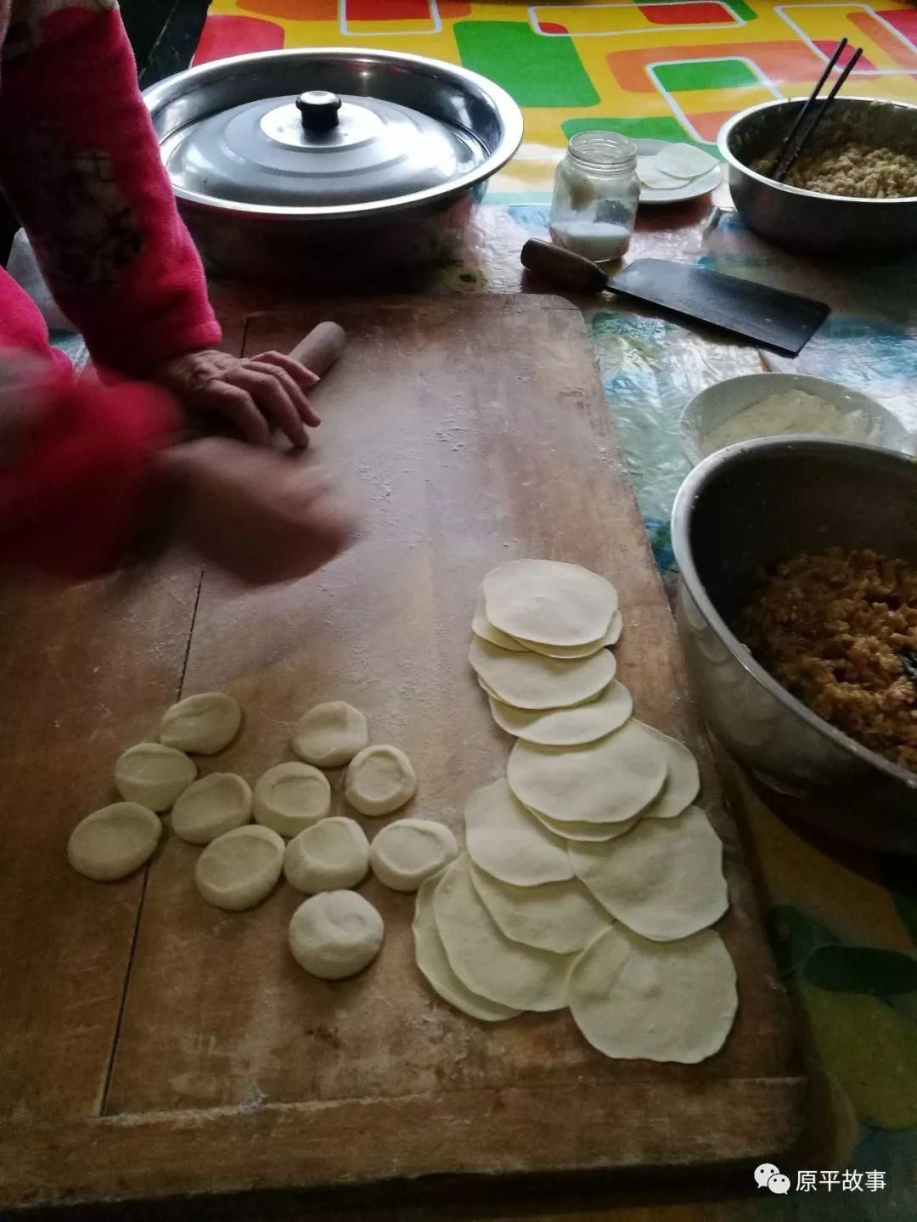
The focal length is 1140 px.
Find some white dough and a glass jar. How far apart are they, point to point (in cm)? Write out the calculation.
White dough: pixel (655, 996), depth ≈ 58.9 cm
Glass jar: pixel (596, 195), depth ≈ 98.7 cm
Difference across the image ≈ 55.6 cm
Depth difference = 98.7 − 58.9 = 39.8 cm
Distance = √(difference across the image² + depth difference²) = √(55.6² + 39.8²) = 68.4 cm
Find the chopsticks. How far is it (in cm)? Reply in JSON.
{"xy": [812, 113], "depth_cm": 105.3}
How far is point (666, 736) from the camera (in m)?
0.674
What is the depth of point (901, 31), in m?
1.366
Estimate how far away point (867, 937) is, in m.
0.622
